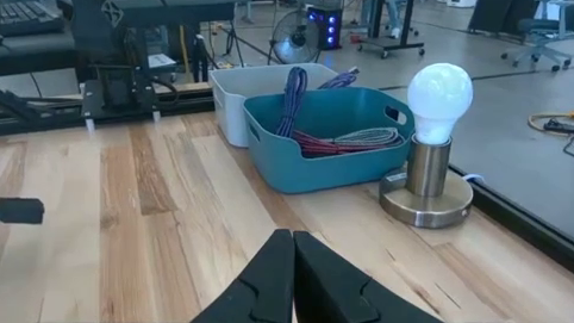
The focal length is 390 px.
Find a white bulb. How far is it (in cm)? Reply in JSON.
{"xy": [441, 93], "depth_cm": 35.3}
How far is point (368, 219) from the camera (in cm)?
41.1
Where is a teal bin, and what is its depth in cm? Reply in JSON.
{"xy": [341, 111], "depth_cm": 55.7}
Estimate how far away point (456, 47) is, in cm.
496.4
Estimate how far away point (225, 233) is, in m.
0.393
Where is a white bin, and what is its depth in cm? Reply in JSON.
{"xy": [243, 82], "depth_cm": 64.2}
